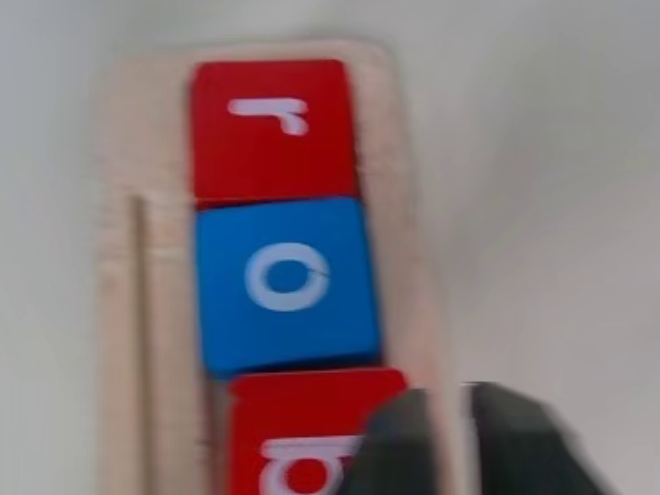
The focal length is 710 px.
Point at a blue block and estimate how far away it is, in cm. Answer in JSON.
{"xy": [286, 292], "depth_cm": 12.6}
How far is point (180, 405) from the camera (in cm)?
12.6
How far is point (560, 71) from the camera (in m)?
0.156
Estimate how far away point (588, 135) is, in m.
0.151
